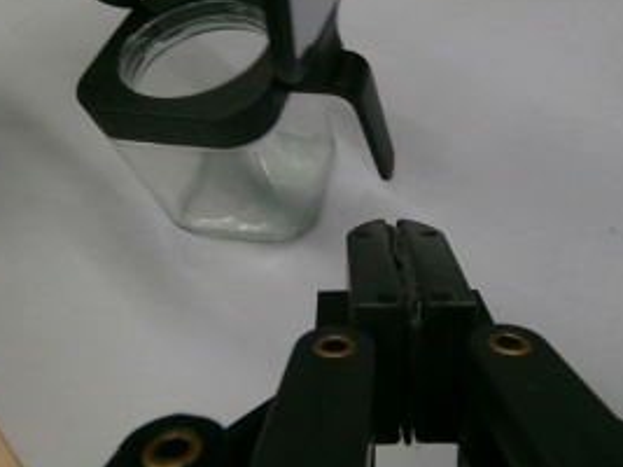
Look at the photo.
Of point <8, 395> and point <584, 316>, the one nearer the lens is point <584, 316>.
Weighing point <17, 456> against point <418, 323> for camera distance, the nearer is point <418, 323>.
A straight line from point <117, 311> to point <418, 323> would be 7 in long.
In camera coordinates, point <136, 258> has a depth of 10 in.
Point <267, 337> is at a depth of 8 in.
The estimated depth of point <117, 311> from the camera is 9 in.
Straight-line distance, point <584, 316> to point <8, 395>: 9 in.
